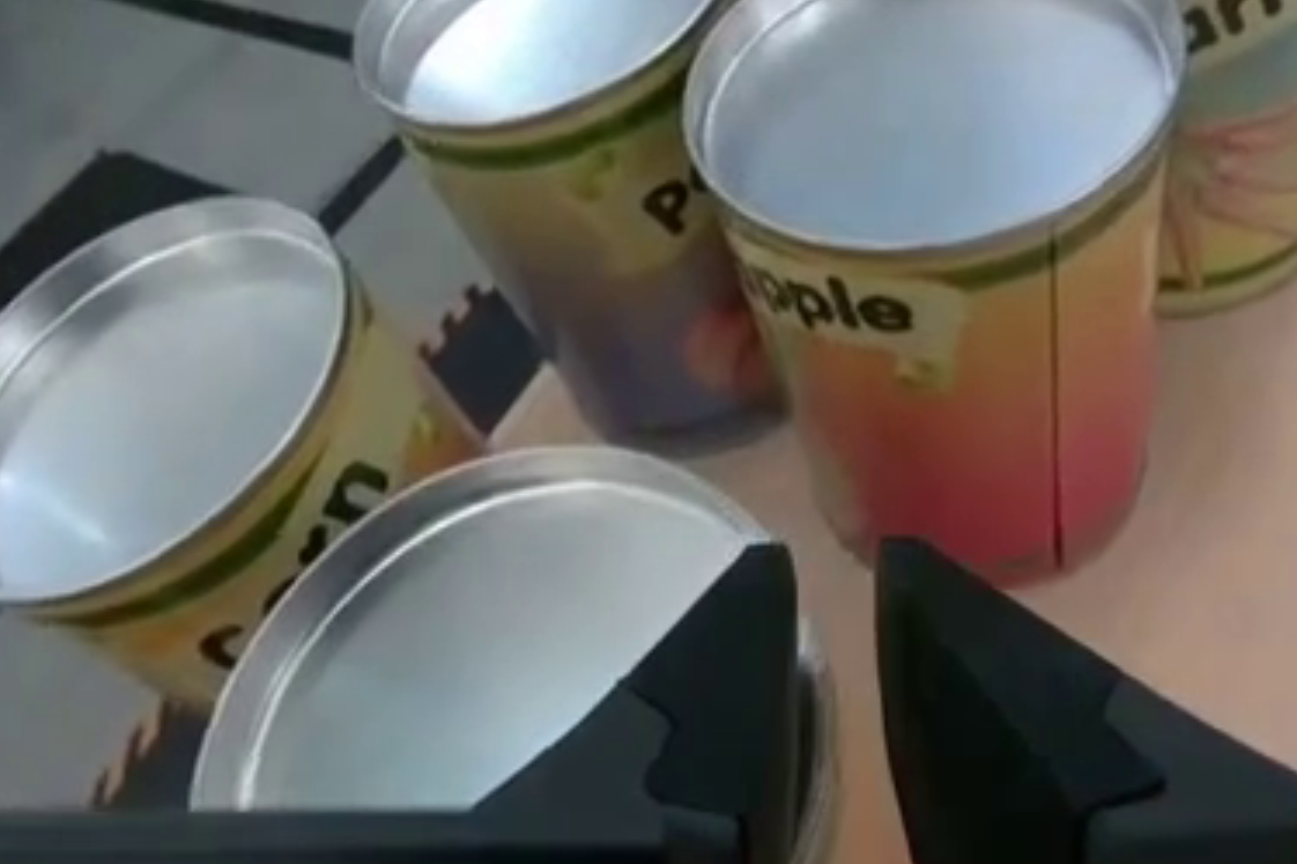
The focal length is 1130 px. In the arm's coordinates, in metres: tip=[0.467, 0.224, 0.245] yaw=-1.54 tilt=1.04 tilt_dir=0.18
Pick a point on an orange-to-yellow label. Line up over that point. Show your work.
Orange-to-yellow label: pixel (951, 411)
Spot straight below the gripper: (833, 597)
Gap right in the image ≈ 0.014 m
Gap up in the image ≈ 0.045 m
Image right, in the arm's axes = (cos(yaw), sin(yaw)) = (cos(-1.54), sin(-1.54)) = (0.031, -1.000)
Image up, in the arm's axes = (-sin(yaw), cos(yaw)) = (1.000, 0.031)
Move = gap right · image right + gap up · image up = 0.014 · (0.031, -1.000) + 0.045 · (1.000, 0.031) = (0.045, -0.013) m
New position = tip + move = (0.467, 0.224) + (0.045, -0.013) = (0.512, 0.211) m
Length of the move = √(0.045² + (-0.013)²) = 0.047 m
Lined up already (within 0.02 m)? 0.047 ≥ 0.02, so no
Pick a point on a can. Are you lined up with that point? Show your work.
Can: pixel (473, 643)
Spot straight below the gripper: (833, 597)
Gap right in the image ≈ -0.045 m
Gap up in the image ≈ 0.005 m, ignoring height (the point only appears below the landing spot because of the viewpoint)
Image right, in the arm's axes = (cos(yaw), sin(yaw)) = (cos(-1.54), sin(-1.54)) = (0.031, -1.000)
Image up, in the arm's axes = (-sin(yaw), cos(yaw)) = (1.000, 0.031)
Move = gap right · image right + gap up · image up = -0.045 · (0.031, -1.000) + 0.005 · (1.000, 0.031) = (0.004, 0.045) m
New position = tip + move = (0.467, 0.224) + (0.004, 0.045) = (0.471, 0.269) m
Length of the move = √(0.004² + 0.045²) = 0.045 m
Lined up (within 0.02 m)? 0.045 ≥ 0.02, so no
